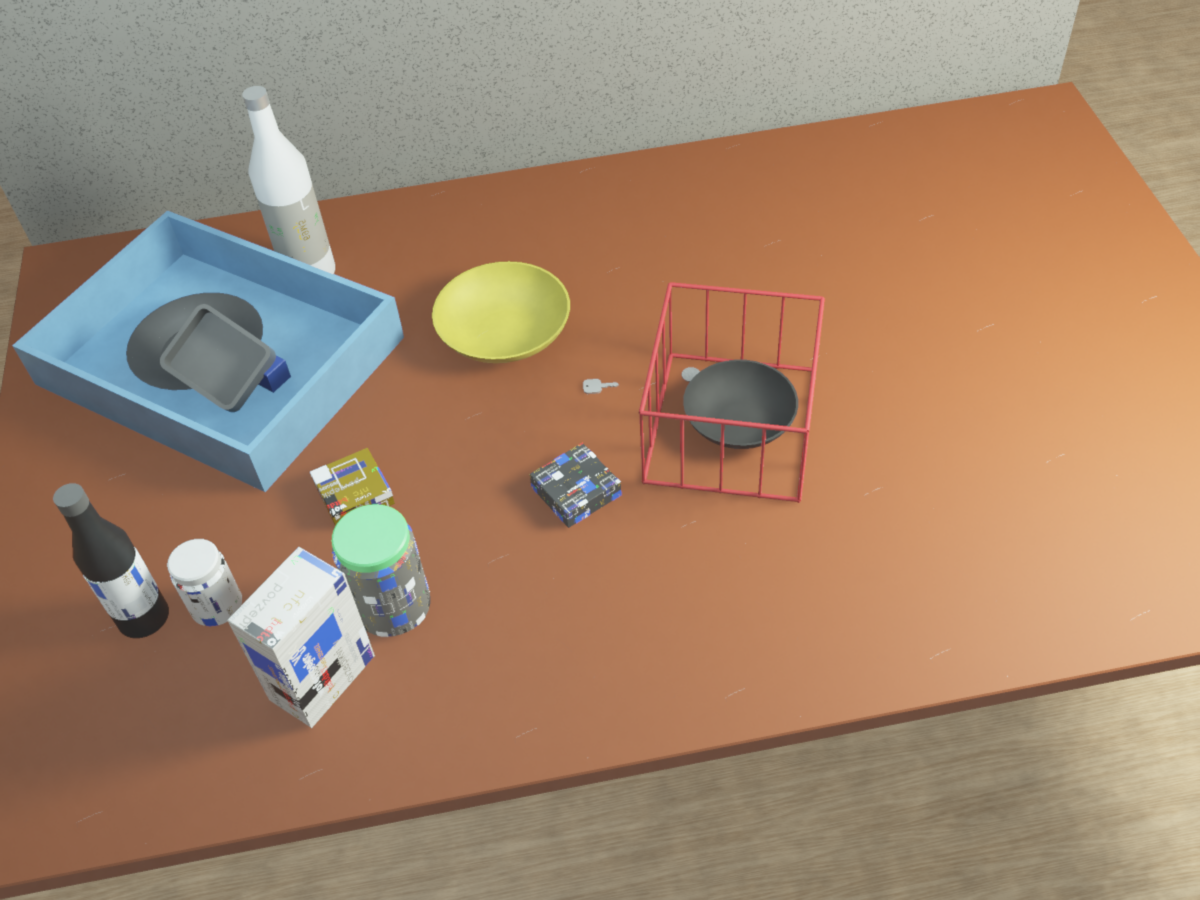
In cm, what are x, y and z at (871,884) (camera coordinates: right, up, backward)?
(44.5, -71.2, -208.2)

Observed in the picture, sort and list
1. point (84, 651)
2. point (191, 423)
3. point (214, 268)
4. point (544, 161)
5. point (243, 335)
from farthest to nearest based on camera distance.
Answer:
point (544, 161)
point (214, 268)
point (243, 335)
point (191, 423)
point (84, 651)

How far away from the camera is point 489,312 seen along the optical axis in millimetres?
1754

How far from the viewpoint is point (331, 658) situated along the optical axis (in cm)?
134.2

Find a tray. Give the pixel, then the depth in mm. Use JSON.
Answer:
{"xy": [217, 358], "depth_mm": 1661}

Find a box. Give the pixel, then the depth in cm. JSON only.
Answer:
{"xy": [303, 636], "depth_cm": 127.7}

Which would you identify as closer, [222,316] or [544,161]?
[222,316]

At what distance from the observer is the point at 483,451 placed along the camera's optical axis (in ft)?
5.254

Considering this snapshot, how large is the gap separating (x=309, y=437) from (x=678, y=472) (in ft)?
1.551

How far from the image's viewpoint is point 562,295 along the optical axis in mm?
1721

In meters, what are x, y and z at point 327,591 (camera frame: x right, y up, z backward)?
(-0.275, -0.143, -1.280)

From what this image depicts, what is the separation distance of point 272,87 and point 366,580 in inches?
33.83

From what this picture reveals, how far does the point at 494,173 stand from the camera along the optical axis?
6.407ft

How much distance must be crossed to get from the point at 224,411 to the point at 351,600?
45.8 cm

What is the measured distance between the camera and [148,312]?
70.53 inches

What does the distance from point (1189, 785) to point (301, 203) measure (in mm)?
1728

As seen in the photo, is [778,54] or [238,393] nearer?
[238,393]

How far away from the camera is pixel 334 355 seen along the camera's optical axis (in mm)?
1617

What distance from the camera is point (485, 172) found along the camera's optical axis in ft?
6.633
